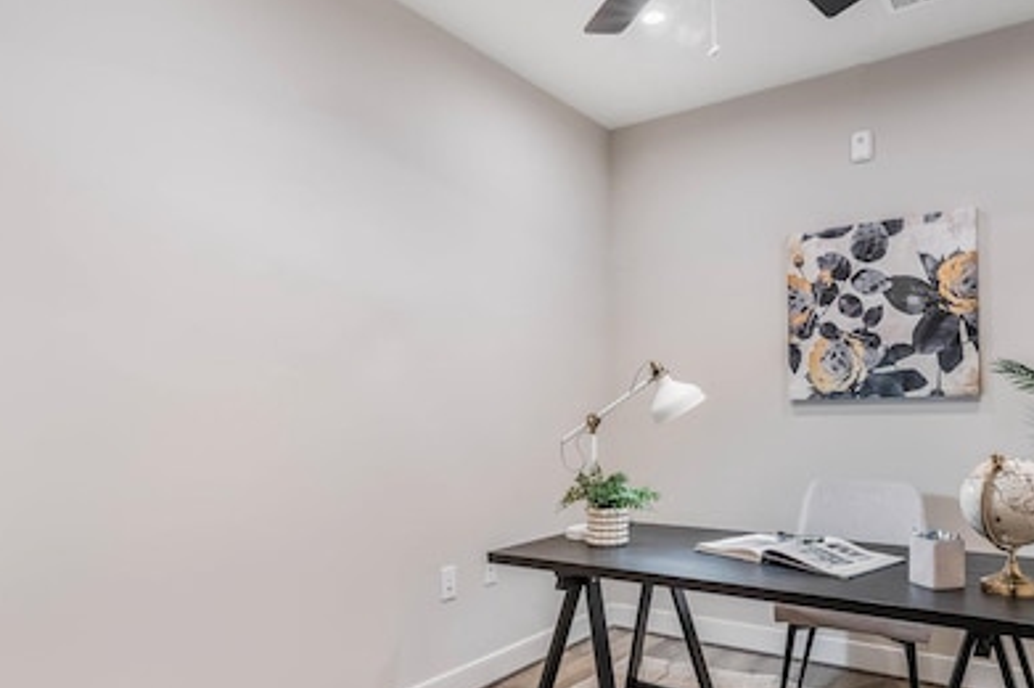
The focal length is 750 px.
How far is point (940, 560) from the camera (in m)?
1.767
